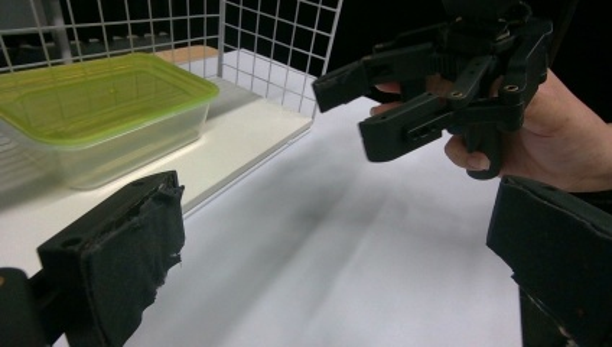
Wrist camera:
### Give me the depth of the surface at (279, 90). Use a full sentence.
The surface at (279, 90) is at a depth of 46.4 centimeters.

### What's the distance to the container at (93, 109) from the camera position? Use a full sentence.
The container at (93, 109) sits 29.7 centimeters from the camera.

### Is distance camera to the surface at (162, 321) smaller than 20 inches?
Yep.

